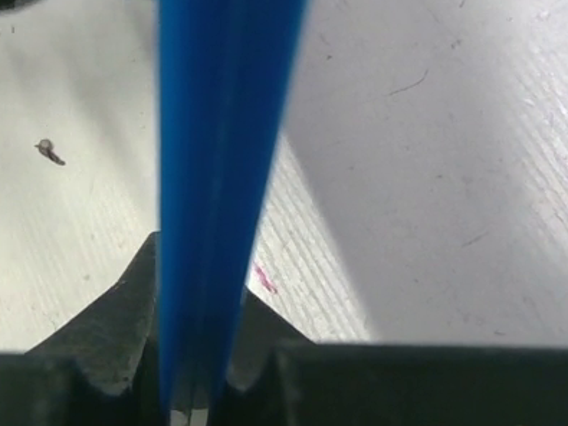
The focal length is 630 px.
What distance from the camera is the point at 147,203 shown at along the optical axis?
31.1 cm

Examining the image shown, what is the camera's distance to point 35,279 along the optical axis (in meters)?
0.331

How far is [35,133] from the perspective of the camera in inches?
13.36

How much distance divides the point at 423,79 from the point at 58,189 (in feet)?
0.646

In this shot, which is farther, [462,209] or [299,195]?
[299,195]

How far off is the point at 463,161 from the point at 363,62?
0.200 feet

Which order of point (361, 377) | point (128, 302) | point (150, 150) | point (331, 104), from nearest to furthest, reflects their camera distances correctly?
point (361, 377), point (128, 302), point (331, 104), point (150, 150)

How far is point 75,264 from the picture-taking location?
323mm

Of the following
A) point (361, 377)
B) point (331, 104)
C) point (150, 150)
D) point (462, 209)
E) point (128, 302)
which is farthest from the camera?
point (150, 150)

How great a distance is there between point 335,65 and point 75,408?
0.258 metres

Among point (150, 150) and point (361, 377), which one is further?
point (150, 150)

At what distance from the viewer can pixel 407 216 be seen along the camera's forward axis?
26.8cm

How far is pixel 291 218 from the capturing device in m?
0.285

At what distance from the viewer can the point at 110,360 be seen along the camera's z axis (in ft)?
0.246

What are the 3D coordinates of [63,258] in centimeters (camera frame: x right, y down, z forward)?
(-11.9, 2.5, 32.5)

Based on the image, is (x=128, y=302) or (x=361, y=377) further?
(x=128, y=302)

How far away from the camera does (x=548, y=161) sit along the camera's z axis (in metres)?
0.253

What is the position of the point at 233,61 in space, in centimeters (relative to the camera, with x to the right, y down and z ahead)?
(-0.4, -1.1, 4.6)

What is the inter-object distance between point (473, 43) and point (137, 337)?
0.222 meters

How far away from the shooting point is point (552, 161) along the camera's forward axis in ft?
0.827

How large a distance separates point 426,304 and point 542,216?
0.181ft

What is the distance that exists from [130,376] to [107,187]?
0.263 meters

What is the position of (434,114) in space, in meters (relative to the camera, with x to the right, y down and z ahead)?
(0.061, -0.041, 0.268)
